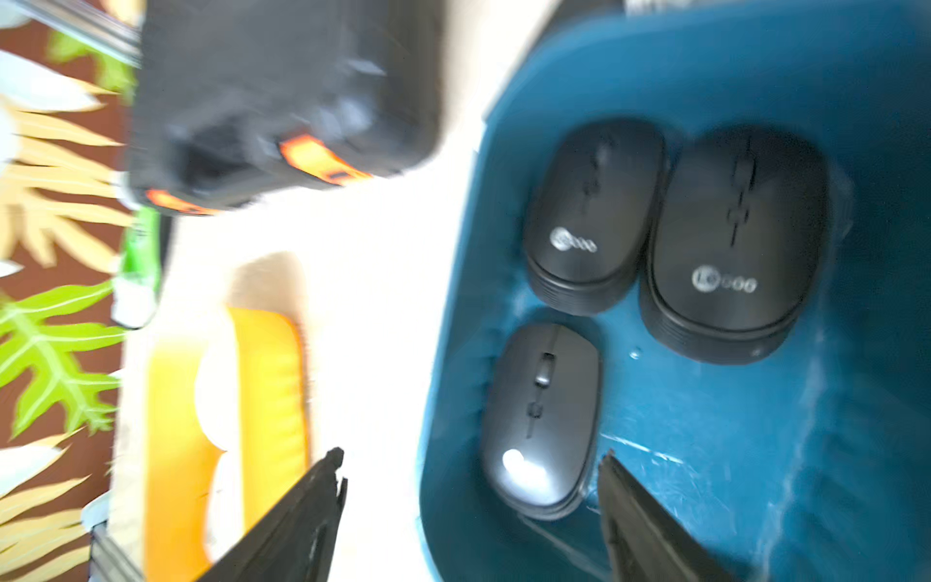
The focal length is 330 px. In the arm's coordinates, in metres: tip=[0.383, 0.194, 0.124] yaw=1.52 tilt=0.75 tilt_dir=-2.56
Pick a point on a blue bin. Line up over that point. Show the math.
Blue bin: at (780, 451)
Going straight down, the gripper lands at: (542, 415)
Error right in the picture ≈ 0.097 m
Error up in the picture ≈ -0.008 m
Picture right, in the arm's axes = (cos(yaw), sin(yaw)) = (cos(1.52), sin(1.52)) = (0.051, 0.999)
Picture up, in the arm's axes = (-sin(yaw), cos(yaw)) = (-0.999, 0.051)
Move = error right * picture right + error up * picture up = 0.097 * (0.051, 0.999) + (-0.008) * (-0.999, 0.051) = (0.013, 0.096) m
Target = tip + move = (0.383, 0.194) + (0.013, 0.096) = (0.396, 0.290) m
Distance to move = sqrt(0.013^2 + 0.096^2) = 0.097 m
Lined up before the move (within 0.02 m)? 0.097 >= 0.02, so no
